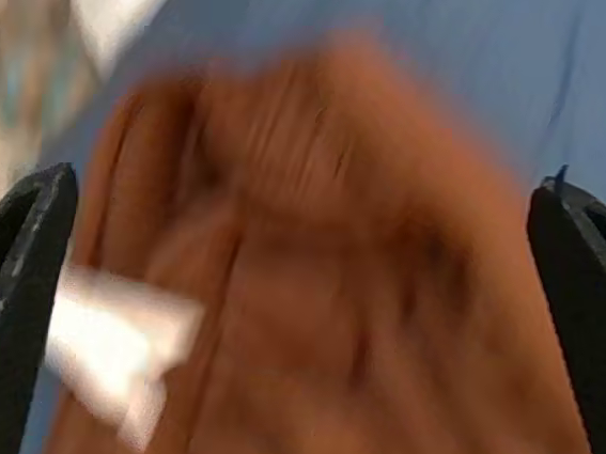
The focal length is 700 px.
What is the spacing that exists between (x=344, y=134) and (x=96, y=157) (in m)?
0.107

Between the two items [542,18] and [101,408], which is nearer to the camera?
[101,408]

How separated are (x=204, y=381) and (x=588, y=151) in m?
0.221

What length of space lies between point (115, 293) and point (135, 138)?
0.066 meters

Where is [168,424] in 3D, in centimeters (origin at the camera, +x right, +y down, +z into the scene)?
(-5.4, 7.9, 27.4)

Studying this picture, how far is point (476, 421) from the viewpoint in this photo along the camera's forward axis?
30.2 cm

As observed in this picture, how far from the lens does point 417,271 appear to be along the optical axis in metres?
0.313

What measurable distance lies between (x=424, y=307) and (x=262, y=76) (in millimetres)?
125

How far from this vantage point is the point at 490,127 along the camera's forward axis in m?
0.343

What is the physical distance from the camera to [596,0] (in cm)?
38.2

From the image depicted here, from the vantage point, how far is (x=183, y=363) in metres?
0.281

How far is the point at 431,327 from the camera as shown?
0.310 metres

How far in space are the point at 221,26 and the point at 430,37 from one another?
0.339 feet

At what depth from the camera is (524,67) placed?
358 mm

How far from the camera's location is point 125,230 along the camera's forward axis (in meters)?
0.287

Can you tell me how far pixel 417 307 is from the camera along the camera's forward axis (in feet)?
1.020

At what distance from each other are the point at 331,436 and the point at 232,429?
4.1cm

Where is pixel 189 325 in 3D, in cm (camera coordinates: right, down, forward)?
(-4.7, 4.1, 28.5)

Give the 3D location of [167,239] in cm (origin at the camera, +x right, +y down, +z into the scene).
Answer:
(-5.8, 0.5, 29.3)
